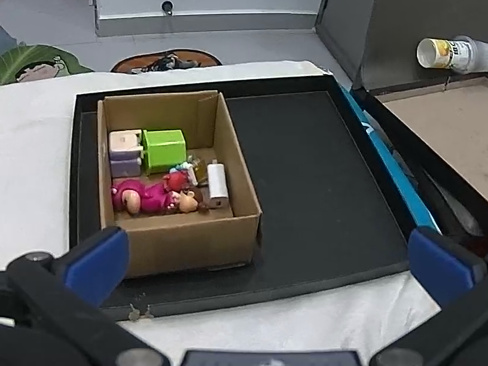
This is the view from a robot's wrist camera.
Starting from the middle of the photo, should the arm slide right or left to touch the green box seen at [163, 145]? Left
Hit the blue strip seen at [402, 186] from its left side, as seen in the image: would it move toward the picture's middle? No
